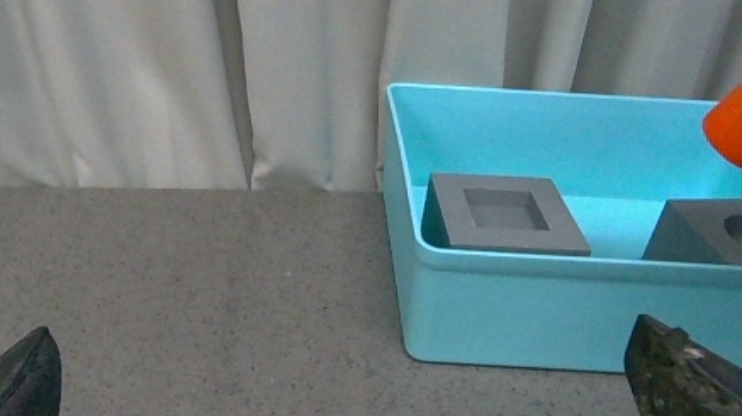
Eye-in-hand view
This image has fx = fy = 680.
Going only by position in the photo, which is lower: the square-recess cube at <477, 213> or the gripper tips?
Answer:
The gripper tips are lower in the photo.
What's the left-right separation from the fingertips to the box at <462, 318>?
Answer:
Roughly 11.1cm to the right.
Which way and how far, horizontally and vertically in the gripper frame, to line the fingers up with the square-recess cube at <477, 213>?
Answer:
It's 13.7cm to the right and 16.9cm down.
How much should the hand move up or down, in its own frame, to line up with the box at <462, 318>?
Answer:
Move the gripper 20.0cm down.
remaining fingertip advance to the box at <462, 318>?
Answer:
25.8cm along the approach axis.
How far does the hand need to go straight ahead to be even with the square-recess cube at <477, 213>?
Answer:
It's 33.9cm.
